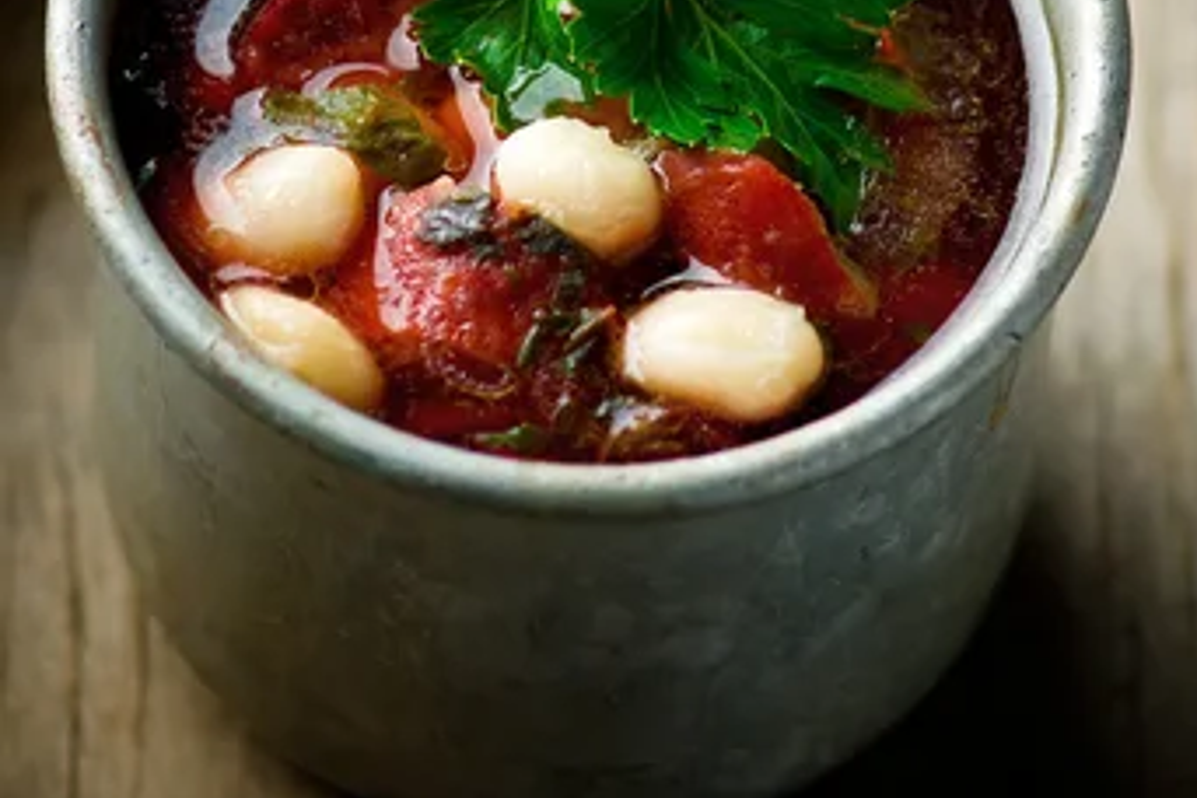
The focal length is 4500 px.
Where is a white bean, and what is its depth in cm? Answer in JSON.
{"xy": [722, 351], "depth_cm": 35.2}
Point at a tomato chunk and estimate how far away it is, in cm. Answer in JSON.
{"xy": [460, 292], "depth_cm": 35.6}
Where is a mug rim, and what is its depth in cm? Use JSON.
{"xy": [509, 477], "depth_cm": 33.2}
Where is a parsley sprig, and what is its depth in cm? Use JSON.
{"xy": [684, 12], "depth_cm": 36.3}
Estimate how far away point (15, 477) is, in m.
0.415
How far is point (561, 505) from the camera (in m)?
0.333
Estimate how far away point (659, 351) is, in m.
0.353
